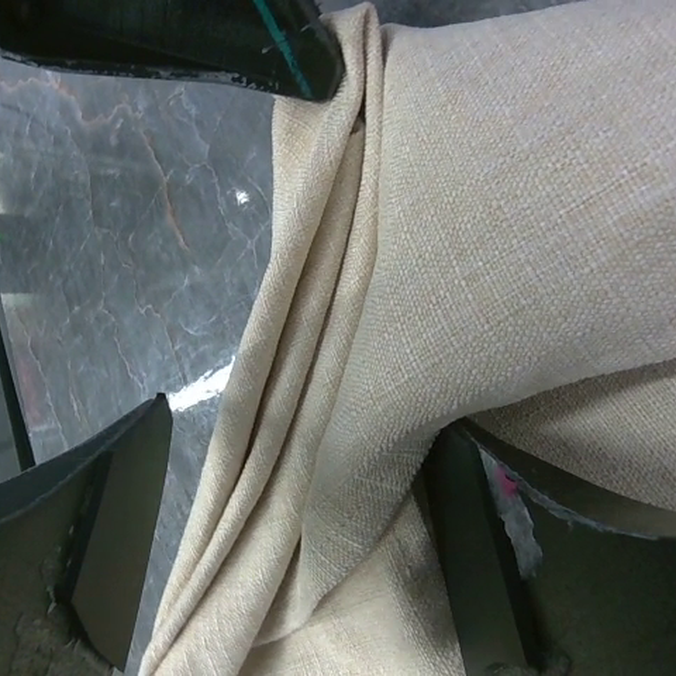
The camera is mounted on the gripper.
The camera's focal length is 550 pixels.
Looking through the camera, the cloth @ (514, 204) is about 105 millimetres away.
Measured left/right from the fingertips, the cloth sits 43 millimetres right.
